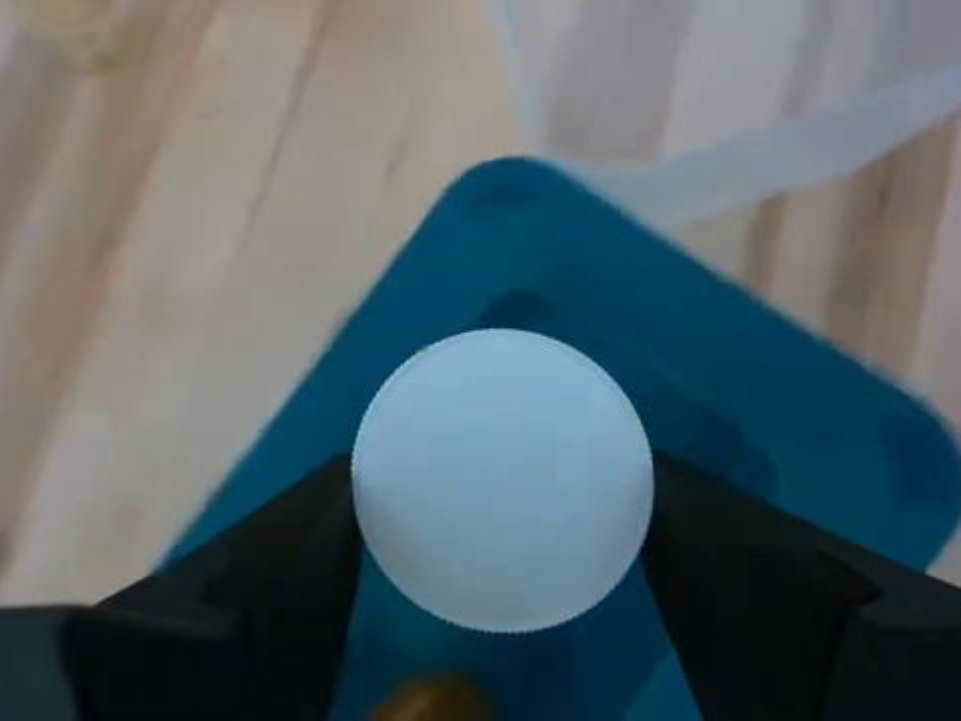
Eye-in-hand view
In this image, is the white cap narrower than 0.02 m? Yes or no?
no
